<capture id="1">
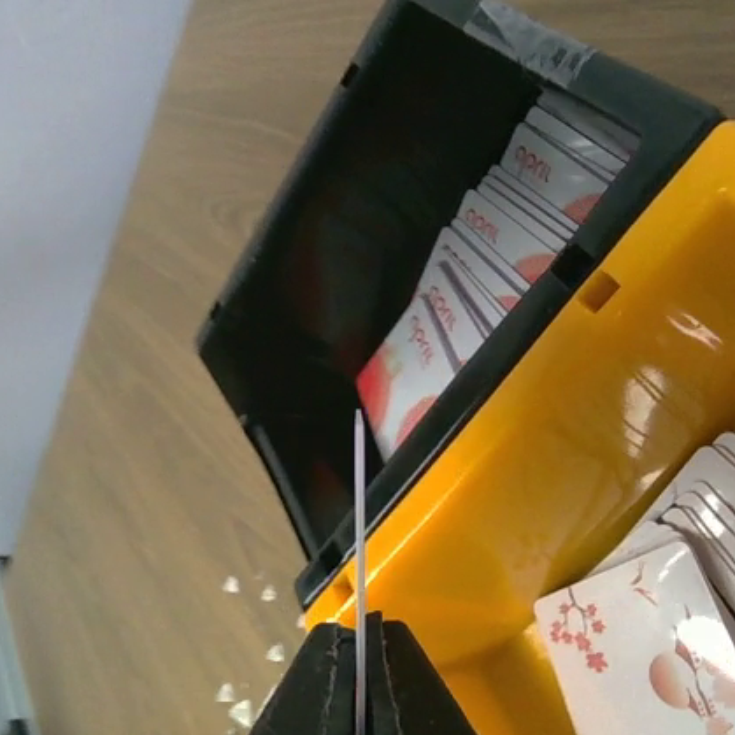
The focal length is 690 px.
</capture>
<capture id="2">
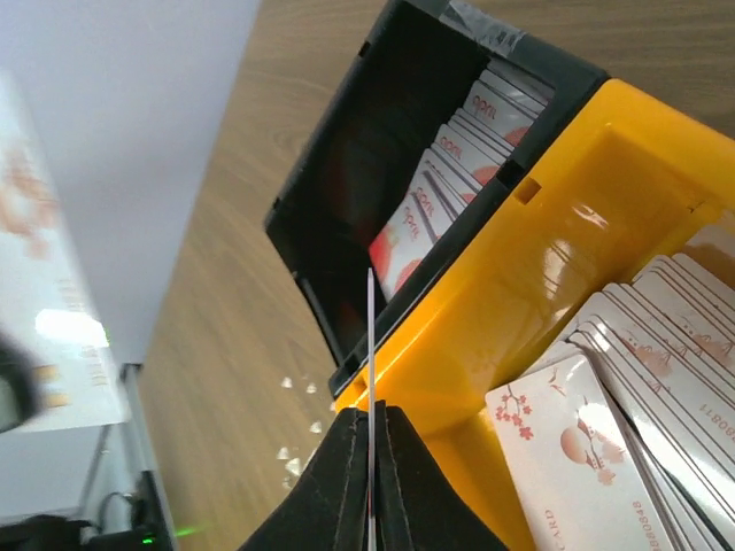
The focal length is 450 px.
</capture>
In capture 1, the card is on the right.
